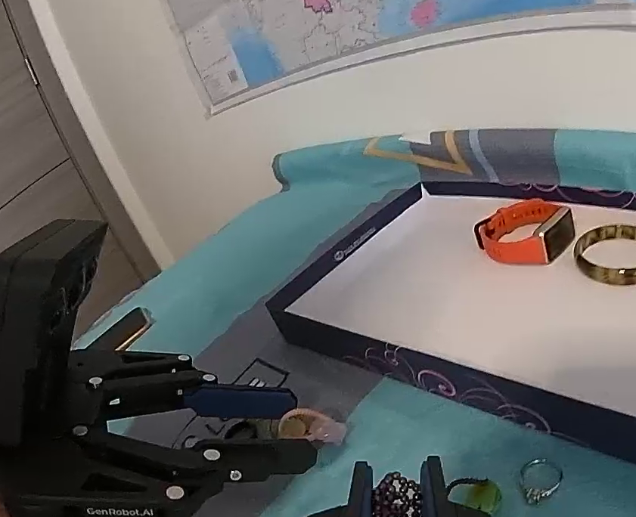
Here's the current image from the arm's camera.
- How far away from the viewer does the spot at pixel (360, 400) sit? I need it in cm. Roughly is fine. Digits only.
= 24
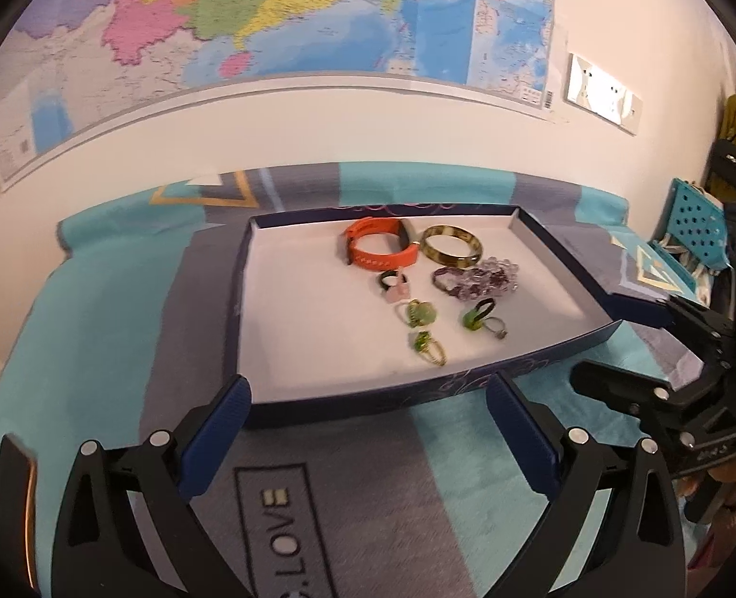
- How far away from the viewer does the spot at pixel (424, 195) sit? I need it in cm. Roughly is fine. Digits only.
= 35
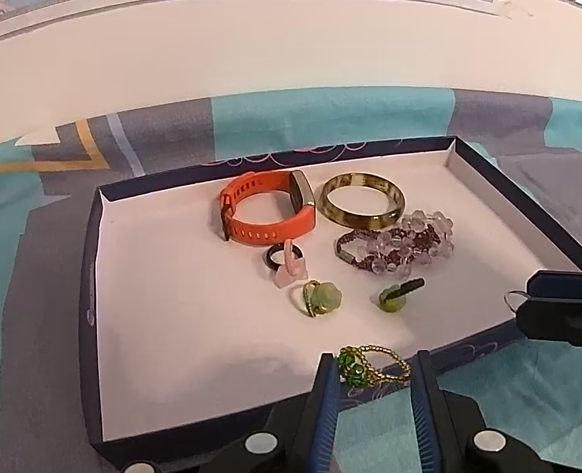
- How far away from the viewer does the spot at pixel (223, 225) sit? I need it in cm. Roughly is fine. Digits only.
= 25
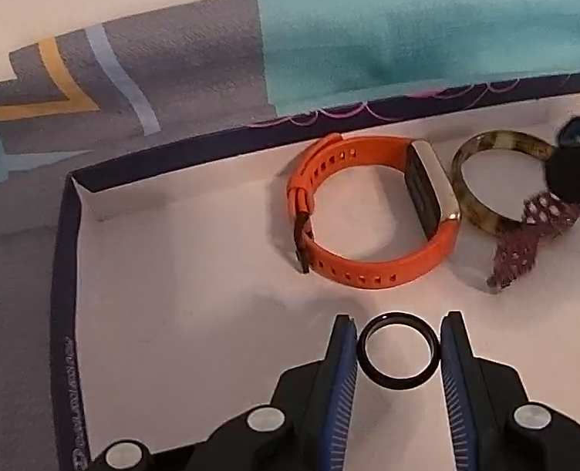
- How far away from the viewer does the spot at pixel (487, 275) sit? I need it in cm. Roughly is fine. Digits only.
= 17
